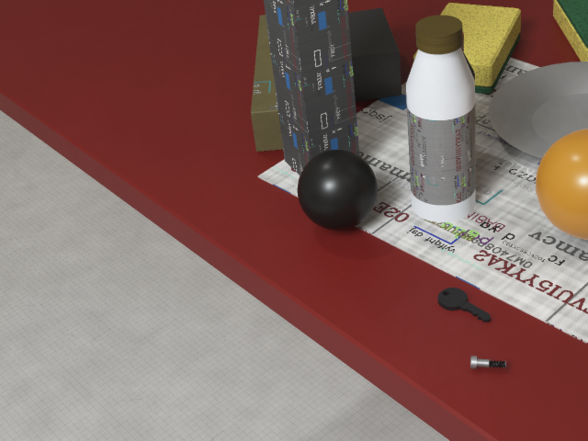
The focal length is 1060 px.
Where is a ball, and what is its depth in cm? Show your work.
Position in the image: (337, 189)
Endpoints: (297, 190), (377, 190)
Apparent size = 377 - 297 = 80 px
Actual size ≈ 5.5 cm
Depth = focal length × actual size / apparent size = 1060 × 5.5 / 80 = 72.9 cm
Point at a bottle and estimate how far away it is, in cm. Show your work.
Position in the image: (441, 123)
Endpoints: (439, 15), (442, 221)
Apparent size = √((442 - 439)² + (221 - 15)²) = 206 px
Actual size ≈ 14.7 cm
Depth = focal length × actual size / apparent size = 1060 × 14.7 / 206 = 75.6 cm
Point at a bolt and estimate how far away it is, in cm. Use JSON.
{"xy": [485, 363], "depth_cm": 63.0}
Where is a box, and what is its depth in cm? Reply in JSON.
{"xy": [374, 56], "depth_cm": 87.1}
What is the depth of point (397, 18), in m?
1.01
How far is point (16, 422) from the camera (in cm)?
164.7
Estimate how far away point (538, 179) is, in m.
0.71
